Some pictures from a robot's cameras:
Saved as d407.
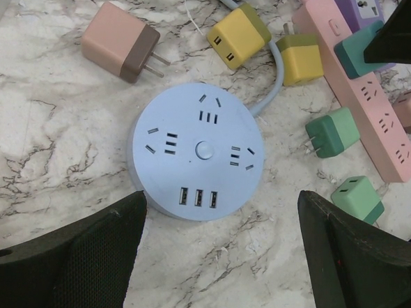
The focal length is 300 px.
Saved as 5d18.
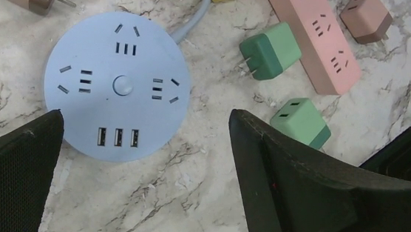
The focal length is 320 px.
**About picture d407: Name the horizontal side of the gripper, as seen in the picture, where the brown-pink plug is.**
left

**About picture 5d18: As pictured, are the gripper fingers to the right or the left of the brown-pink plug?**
left

